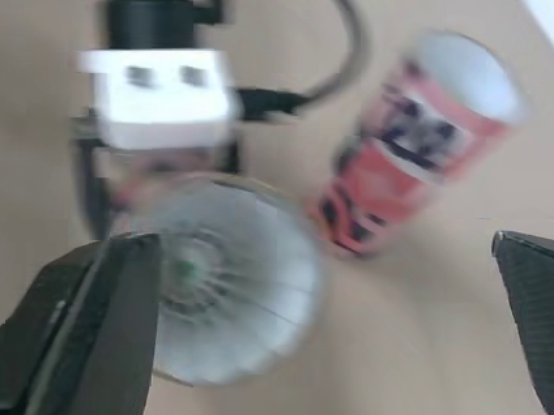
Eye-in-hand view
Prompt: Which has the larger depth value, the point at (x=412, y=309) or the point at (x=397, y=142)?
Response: My answer is the point at (x=412, y=309).

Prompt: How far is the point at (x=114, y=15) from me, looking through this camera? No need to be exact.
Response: It's about 22 cm away.

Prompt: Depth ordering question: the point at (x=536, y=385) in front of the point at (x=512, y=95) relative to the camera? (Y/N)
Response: Y

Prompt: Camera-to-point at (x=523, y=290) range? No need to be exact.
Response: I'd estimate 9 cm.

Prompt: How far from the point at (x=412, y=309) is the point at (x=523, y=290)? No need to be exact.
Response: About 27 cm apart.

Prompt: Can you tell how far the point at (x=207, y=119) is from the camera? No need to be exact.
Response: The camera is 17 cm from the point at (x=207, y=119).

